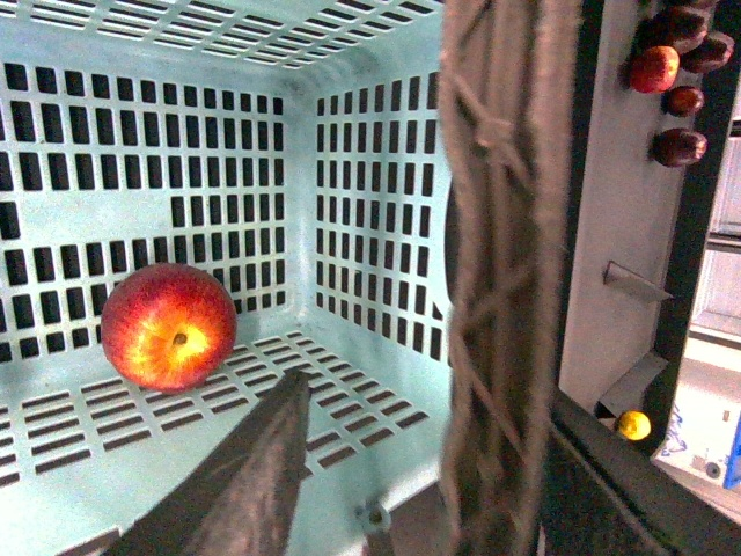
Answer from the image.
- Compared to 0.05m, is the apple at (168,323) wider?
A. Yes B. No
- A
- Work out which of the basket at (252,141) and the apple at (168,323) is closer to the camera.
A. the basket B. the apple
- B
